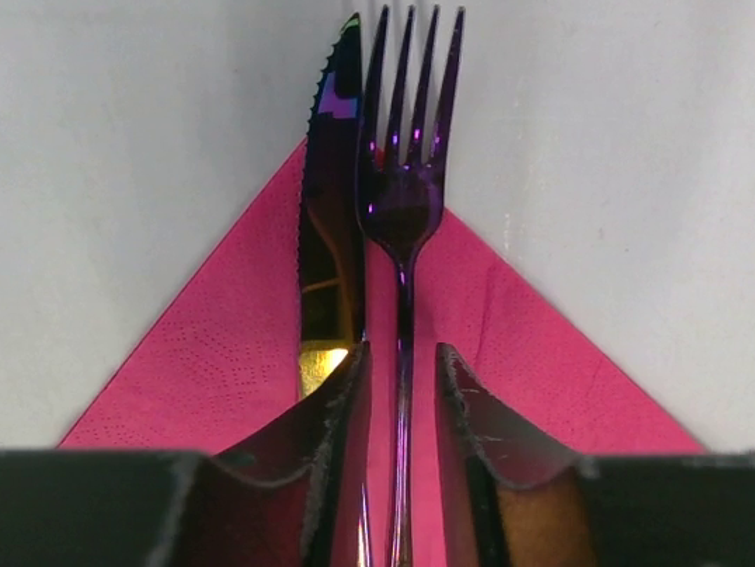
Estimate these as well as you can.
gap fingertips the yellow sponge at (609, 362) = Not in frame.
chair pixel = Not in the image.
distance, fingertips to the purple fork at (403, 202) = 41 millimeters.
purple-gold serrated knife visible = Yes.
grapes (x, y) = No grapes visible.
